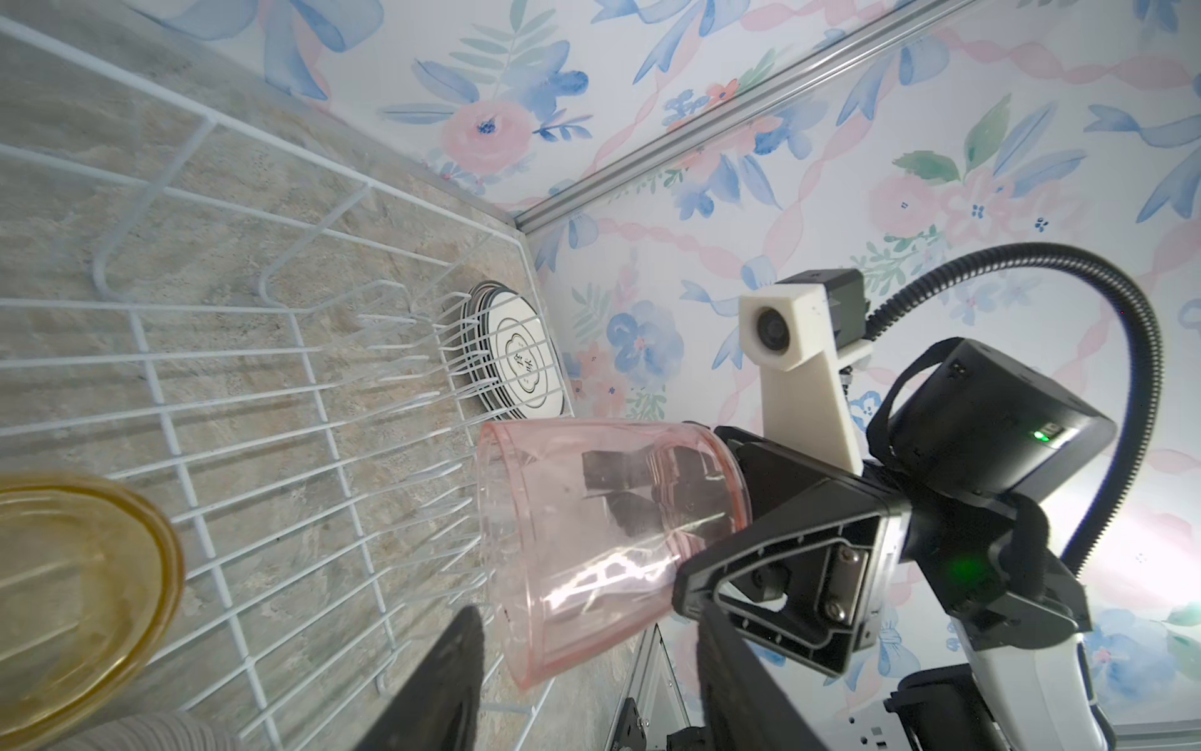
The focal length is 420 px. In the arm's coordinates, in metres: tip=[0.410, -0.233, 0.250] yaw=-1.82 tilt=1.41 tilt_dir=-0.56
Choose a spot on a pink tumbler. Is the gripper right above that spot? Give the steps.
Pink tumbler: pixel (585, 520)
Going straight down, the gripper lands at: (122, 711)
Error right in the picture ≈ 0.014 m
Error up in the picture ≈ 0.033 m
Picture right, in the arm's axes = (cos(yaw), sin(yaw)) = (cos(-1.82), sin(-1.82)) = (-0.247, -0.969)
Picture up, in the arm's axes = (-sin(yaw), cos(yaw)) = (0.969, -0.247)
Move = error right × picture right + error up × picture up = 0.014 × (-0.247, -0.969) + 0.033 × (0.969, -0.247) = (0.029, -0.022) m
New position = tip + move = (0.410, -0.233) + (0.029, -0.022) = (0.439, -0.255) m
Distance to move = √(0.029² + (-0.022)²) = 0.036 m
Lined up (within 0.02 m)? 0.036 ≥ 0.02, so no
